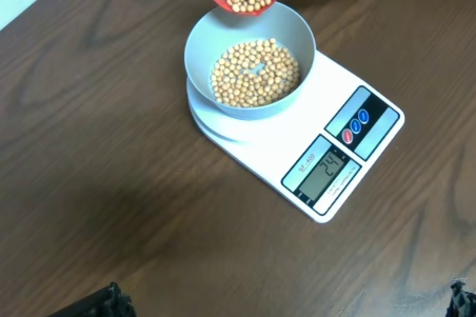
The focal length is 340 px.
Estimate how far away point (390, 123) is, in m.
0.361
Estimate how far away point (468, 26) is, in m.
0.411
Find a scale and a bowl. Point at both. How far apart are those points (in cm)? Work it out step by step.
Scale: at (311, 149), depth ≈ 34.7 cm
Bowl: at (223, 30), depth ≈ 33.8 cm
Gap across the image ≈ 14.6 cm
Depth gap = 34.7 − 33.8 = 0.9 cm
Total distance = √(gap across the image² + depth gap²) = √(14.6² + 0.9²) = 14.6 cm
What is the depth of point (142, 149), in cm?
37.3
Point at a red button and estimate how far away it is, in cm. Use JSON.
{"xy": [348, 137], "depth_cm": 35.3}
